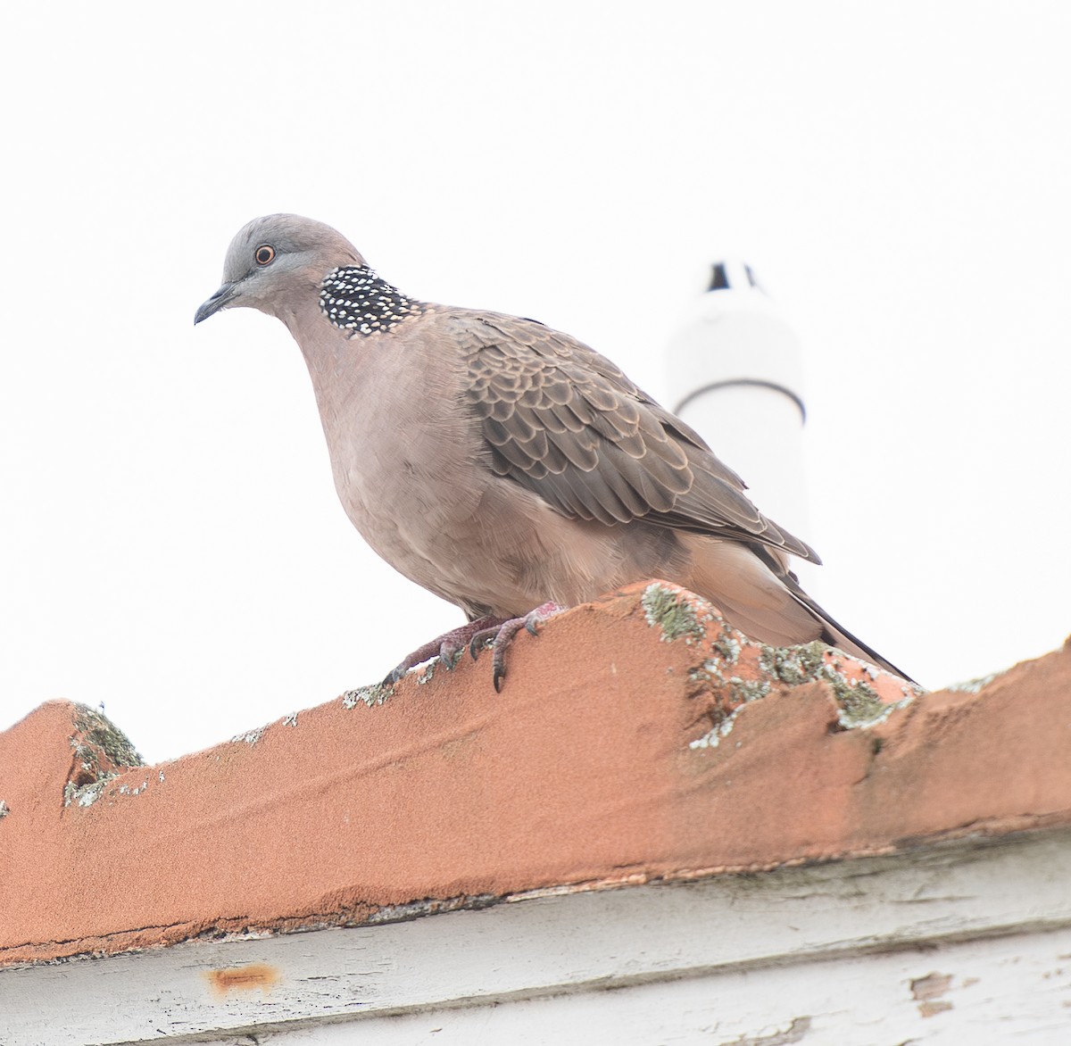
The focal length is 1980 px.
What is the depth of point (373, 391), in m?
0.667
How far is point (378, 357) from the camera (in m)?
0.682
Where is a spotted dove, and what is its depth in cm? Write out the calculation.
Location: (510, 450)
Endpoints: (226, 278), (900, 675)
Apparent size = sqrt((900 - 226)^2 + (675 - 278)^2) = 782 px
Actual size: about 26.5 cm
Depth = focal length * actual size / apparent size = 1980 * 26.5 / 782 = 67.1 cm
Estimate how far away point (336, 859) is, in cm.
50.9
